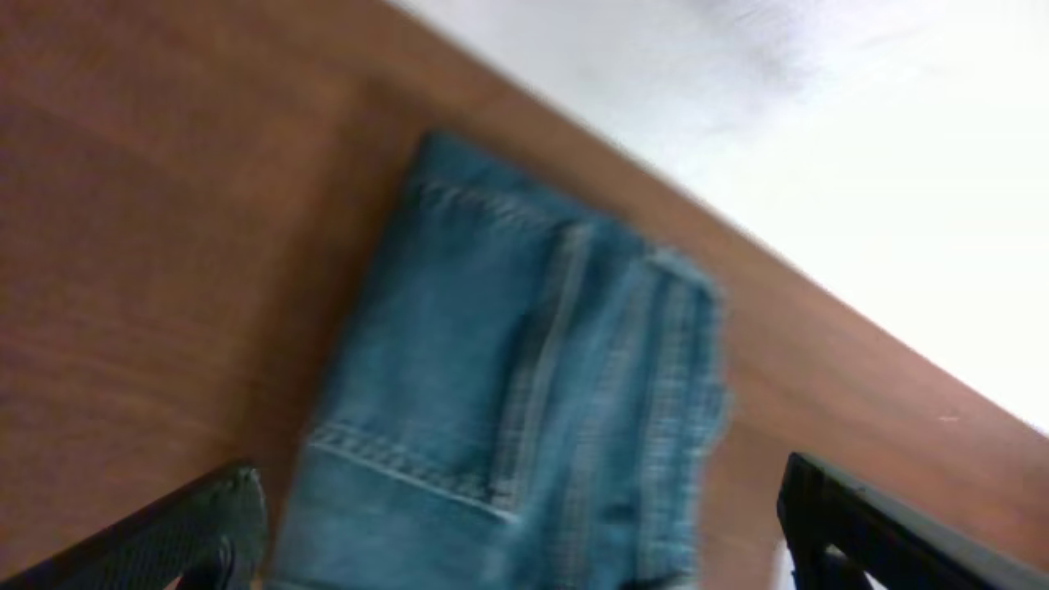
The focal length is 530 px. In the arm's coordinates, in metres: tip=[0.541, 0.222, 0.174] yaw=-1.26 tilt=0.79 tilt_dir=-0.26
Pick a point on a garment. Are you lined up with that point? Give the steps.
Garment: pixel (518, 420)
Where the gripper would land if lowered vertically: (353, 430)
Gap right in the picture: about 0.072 m
Gap up in the picture: about 0.004 m
Picture right, in the arm's axes = (cos(yaw), sin(yaw)) = (cos(-1.26), sin(-1.26)) = (0.306, -0.952)
Picture up, in the arm's axes = (-sin(yaw), cos(yaw)) = (0.952, 0.306)
Move = gap right * picture right + gap up * picture up = 0.072 * (0.306, -0.952) + 0.004 * (0.952, 0.306) = (0.026, -0.067) m
Goal = tip + move = (0.541, 0.222) + (0.026, -0.067) = (0.567, 0.155) m
Length of the move = sqrt(0.026^2 + (-0.067)^2) = 0.072 m
Lined up (within 0.02 m)? 0.072 >= 0.02, so no
